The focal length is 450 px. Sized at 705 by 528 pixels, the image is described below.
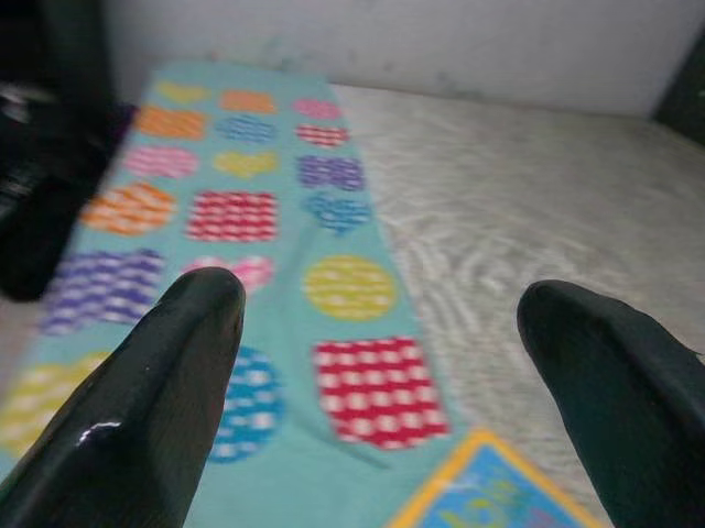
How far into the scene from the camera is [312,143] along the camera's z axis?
40.46 inches

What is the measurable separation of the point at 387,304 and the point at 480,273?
0.661 ft

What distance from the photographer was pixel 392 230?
2.662 feet

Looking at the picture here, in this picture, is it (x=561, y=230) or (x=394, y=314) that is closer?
(x=394, y=314)

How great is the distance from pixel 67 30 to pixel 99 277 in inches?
28.79

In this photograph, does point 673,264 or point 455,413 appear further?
point 673,264

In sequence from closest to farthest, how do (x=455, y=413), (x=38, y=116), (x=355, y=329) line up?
1. (x=455, y=413)
2. (x=355, y=329)
3. (x=38, y=116)

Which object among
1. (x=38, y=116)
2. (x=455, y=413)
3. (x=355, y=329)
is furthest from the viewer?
(x=38, y=116)

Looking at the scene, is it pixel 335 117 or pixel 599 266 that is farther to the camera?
pixel 335 117

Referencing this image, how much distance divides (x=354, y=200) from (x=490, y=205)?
305 millimetres

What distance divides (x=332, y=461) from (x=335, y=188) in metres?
0.560

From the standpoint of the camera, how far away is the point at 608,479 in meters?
0.072

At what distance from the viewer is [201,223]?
71.7 cm

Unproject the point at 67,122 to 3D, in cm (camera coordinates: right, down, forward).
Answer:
(-66.6, -32.5, 102.6)

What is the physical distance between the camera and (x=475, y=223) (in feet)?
2.883

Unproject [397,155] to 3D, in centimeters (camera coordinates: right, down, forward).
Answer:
(9.9, -25.8, 106.9)

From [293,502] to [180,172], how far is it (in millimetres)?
630

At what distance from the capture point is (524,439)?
51.6 centimetres

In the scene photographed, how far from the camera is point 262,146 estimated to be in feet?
3.167

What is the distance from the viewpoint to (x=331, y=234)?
759mm

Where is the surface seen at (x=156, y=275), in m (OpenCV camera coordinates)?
(-0.271, 0.017, 0.606)

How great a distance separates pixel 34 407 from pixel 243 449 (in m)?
0.205

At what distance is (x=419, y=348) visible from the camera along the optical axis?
59.3 centimetres
